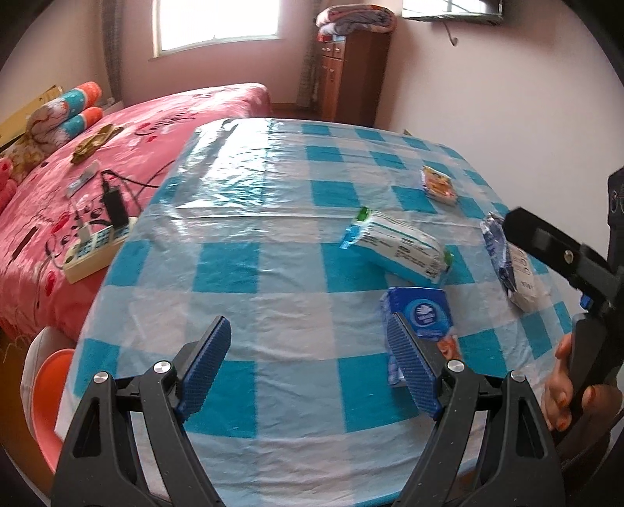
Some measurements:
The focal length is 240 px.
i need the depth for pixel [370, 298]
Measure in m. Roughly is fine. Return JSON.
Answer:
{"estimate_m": 0.20}
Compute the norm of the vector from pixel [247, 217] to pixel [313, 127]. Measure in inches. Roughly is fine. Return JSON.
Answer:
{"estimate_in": 12}
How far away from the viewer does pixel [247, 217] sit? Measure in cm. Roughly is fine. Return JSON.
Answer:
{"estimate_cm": 24}
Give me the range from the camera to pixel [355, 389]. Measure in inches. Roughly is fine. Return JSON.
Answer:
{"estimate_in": 6}
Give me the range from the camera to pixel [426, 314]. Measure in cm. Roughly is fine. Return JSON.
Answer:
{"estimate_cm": 16}
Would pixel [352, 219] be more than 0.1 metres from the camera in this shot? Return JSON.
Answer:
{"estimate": true}
